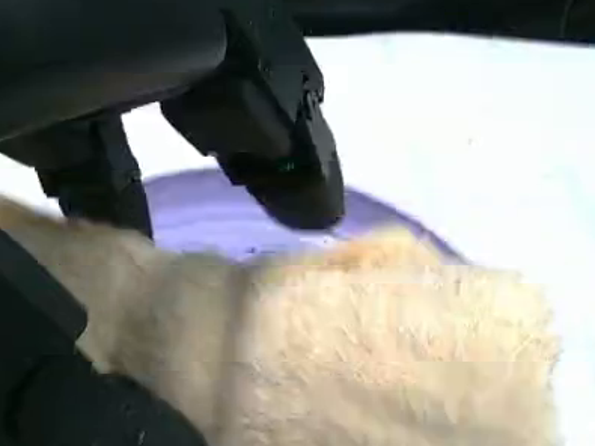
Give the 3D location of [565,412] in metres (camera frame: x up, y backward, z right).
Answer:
(-0.069, -0.227, 0.097)

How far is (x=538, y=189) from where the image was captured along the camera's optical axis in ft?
1.09

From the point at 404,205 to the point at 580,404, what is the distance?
0.12m

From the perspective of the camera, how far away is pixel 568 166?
1.151 feet

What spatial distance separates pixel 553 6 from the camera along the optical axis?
715 mm

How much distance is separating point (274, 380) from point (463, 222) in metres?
0.21

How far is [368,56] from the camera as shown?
0.44 meters

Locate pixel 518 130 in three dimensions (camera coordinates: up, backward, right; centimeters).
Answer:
(5.7, -37.6, 13.4)

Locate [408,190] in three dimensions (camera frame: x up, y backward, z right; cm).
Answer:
(1.7, -32.3, 5.8)

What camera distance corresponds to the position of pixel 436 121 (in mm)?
377

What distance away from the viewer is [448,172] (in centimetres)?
33.7

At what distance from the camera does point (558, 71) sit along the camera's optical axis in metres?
0.44

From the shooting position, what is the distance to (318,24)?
0.77 metres

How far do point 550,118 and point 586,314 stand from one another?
0.17m

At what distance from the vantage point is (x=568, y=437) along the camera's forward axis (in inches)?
8.62

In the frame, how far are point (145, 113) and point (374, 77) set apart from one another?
159 millimetres
